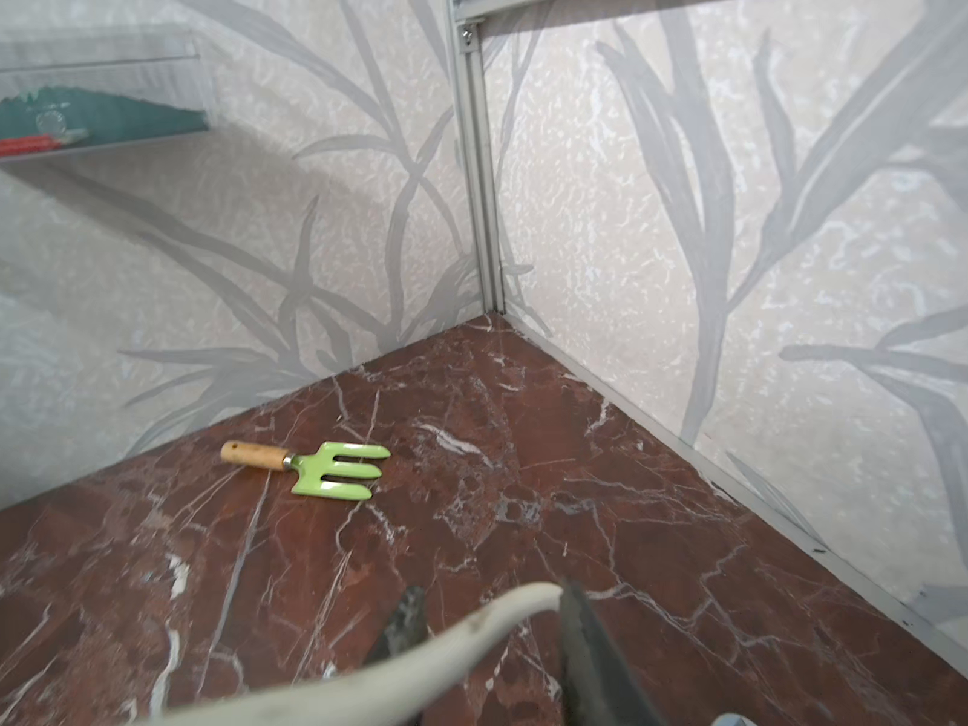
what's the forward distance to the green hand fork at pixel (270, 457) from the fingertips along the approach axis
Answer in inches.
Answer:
11.9 inches
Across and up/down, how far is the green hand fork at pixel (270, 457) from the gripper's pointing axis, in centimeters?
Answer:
24.8 centimeters left; 20.3 centimeters down
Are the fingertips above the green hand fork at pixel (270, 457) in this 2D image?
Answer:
no
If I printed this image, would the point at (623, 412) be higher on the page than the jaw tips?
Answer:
yes
